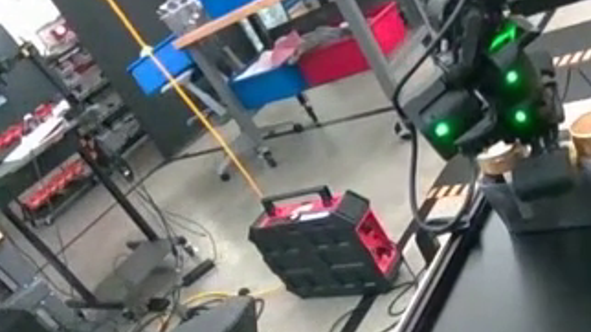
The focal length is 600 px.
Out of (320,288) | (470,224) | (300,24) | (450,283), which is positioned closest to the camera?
(450,283)

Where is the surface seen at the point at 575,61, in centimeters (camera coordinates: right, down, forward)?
(141.2, -53.3, 288.4)

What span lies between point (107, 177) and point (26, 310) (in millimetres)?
1069

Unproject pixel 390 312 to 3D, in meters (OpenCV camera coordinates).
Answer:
(0.344, 0.533, 2.104)

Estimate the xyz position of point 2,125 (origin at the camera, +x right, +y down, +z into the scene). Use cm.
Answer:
(-134.9, -17.9, 301.0)

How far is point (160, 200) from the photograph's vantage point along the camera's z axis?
471.2 cm

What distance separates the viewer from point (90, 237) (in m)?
4.392

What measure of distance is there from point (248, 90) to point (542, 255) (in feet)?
10.510

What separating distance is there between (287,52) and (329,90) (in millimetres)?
1090

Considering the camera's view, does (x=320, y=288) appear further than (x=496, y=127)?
Yes

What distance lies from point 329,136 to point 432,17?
3379 mm

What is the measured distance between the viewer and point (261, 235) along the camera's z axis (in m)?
2.371

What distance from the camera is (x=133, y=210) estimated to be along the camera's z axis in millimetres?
3472

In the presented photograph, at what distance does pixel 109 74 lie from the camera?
190.34 inches

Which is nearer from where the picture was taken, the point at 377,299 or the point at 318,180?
the point at 377,299

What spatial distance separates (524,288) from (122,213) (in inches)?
163.45

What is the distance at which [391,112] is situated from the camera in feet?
12.191

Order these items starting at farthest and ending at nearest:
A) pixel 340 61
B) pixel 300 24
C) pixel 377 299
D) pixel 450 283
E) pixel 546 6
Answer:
pixel 300 24, pixel 340 61, pixel 377 299, pixel 546 6, pixel 450 283

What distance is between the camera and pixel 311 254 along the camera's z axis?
228.2 centimetres

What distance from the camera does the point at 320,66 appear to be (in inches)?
137.45

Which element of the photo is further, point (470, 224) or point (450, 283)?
point (470, 224)

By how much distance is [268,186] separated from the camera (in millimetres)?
3802

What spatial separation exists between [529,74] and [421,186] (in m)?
2.228
